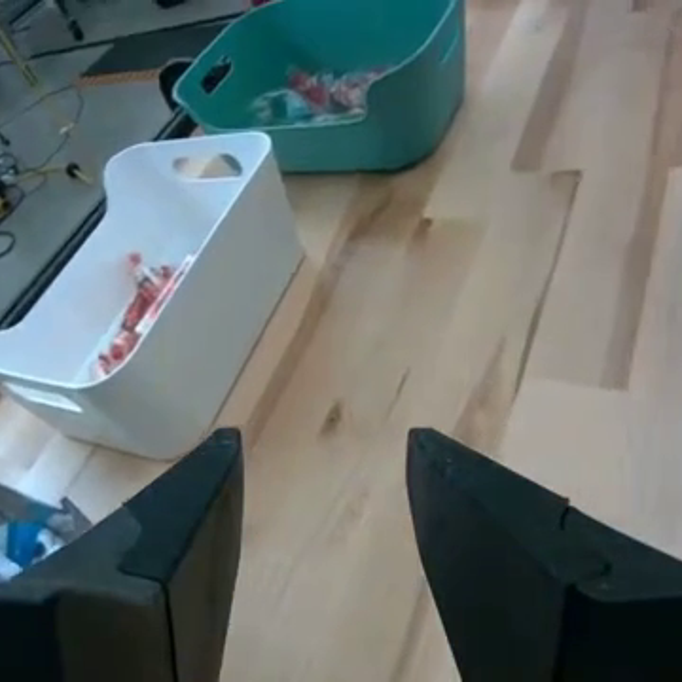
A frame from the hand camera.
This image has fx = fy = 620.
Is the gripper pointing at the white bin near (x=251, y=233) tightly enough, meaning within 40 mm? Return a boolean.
true
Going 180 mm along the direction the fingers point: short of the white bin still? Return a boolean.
true
